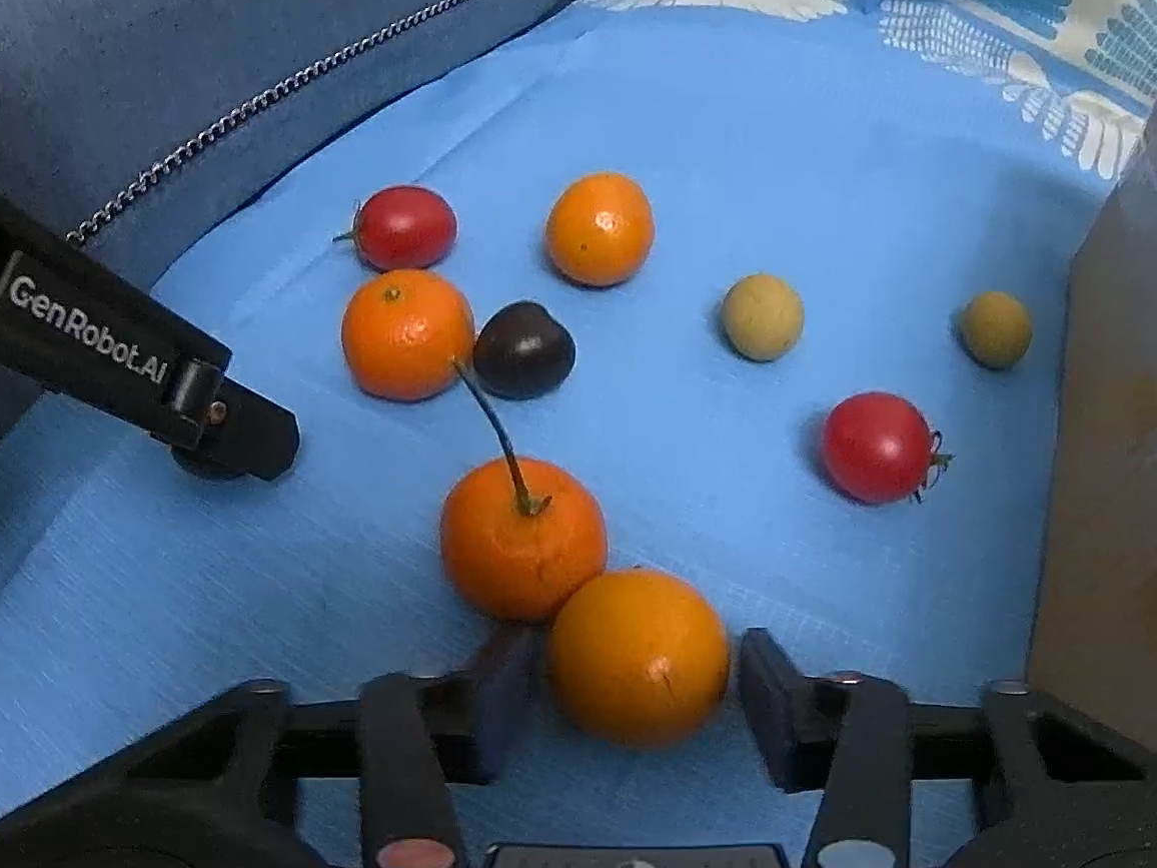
<question>From what you can see, is the small pale fruit at pixel (x=764, y=316) too wide to fit between fingers opened to 1 cm? (Y/N)</question>
<answer>Y.</answer>
<question>The dark fruit at pixel (x=524, y=352) stays where it is. Does the small pale fruit at pixel (x=764, y=316) need to be moved left or right to reach it?</question>
<answer>Left.</answer>
<question>Would you say the dark fruit at pixel (x=524, y=352) is narrower than 5.8 cm? (Y/N)</question>
<answer>Y.</answer>
